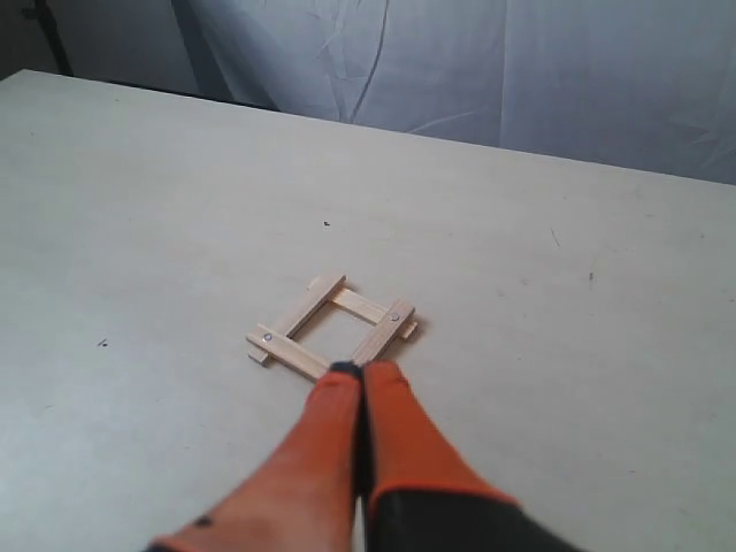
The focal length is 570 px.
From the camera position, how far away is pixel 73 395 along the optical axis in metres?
0.464

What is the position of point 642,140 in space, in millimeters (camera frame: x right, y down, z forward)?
(347, -142, 719)

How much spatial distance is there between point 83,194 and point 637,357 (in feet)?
2.018

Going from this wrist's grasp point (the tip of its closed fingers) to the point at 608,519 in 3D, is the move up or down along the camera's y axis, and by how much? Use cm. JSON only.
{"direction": "down", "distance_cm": 13.4}

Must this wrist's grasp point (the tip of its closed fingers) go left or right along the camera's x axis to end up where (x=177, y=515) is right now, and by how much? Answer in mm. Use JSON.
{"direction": "left", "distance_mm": 126}

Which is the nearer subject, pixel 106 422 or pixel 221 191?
pixel 106 422

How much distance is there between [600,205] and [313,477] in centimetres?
56.9

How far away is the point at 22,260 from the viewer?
1.963 ft

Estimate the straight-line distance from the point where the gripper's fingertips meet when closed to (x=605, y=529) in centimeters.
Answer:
30.8

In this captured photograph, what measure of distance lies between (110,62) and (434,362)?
107.0cm

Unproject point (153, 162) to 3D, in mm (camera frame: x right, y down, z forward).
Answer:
(-270, -115, 722)

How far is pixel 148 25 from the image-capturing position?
108.8cm

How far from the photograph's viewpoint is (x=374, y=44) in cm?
81.0

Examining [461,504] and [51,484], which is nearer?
[461,504]

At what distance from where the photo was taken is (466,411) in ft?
1.381

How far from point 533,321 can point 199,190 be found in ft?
1.336

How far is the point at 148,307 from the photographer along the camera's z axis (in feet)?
1.740

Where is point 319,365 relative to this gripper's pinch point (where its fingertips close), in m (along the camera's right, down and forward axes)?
(-0.037, 0.056, 0.326)

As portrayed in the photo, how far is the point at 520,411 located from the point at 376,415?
353 millimetres

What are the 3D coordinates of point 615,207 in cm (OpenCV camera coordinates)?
(25.2, -4.7, 57.8)

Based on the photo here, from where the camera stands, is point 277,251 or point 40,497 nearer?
point 40,497

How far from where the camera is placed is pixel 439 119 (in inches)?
33.13

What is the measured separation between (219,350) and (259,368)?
0.044m

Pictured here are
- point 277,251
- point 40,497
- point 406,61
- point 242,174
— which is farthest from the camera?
point 406,61

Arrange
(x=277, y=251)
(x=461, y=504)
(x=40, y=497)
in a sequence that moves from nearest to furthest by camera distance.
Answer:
(x=461, y=504), (x=40, y=497), (x=277, y=251)

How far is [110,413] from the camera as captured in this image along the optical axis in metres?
0.448

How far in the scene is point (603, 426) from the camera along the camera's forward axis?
1.322 feet
